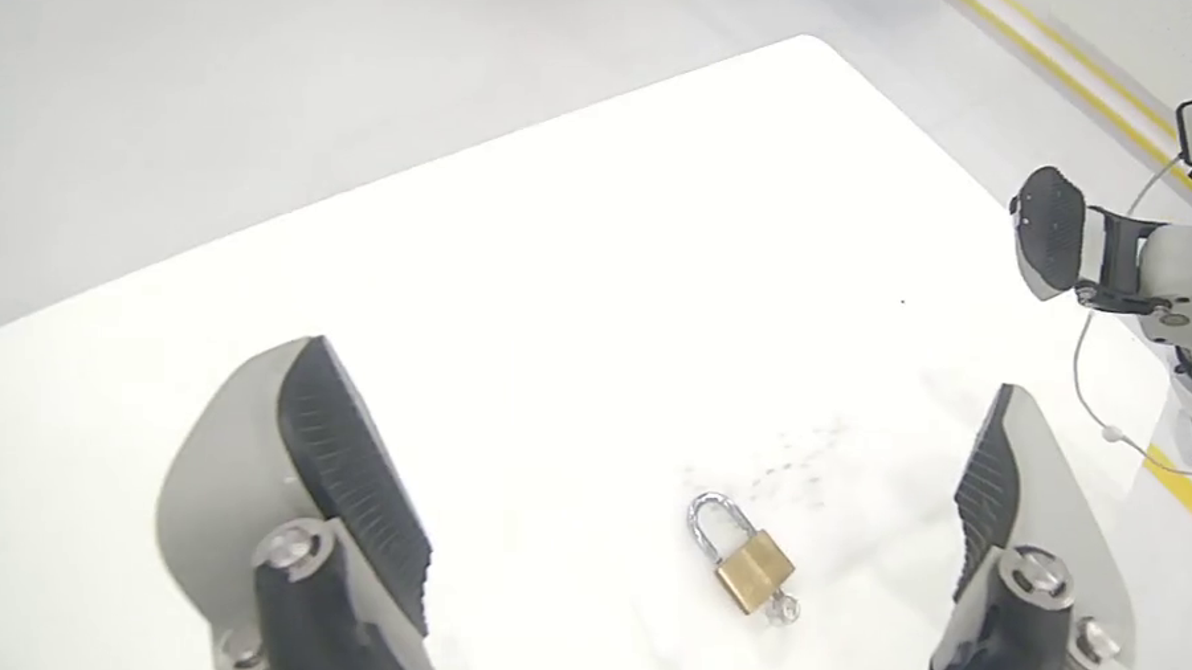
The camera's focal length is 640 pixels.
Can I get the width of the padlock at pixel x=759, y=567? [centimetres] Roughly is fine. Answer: 4 cm
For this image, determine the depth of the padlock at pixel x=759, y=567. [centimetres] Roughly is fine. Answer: 40 cm
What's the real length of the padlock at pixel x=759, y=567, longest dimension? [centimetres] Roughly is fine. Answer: 10 cm
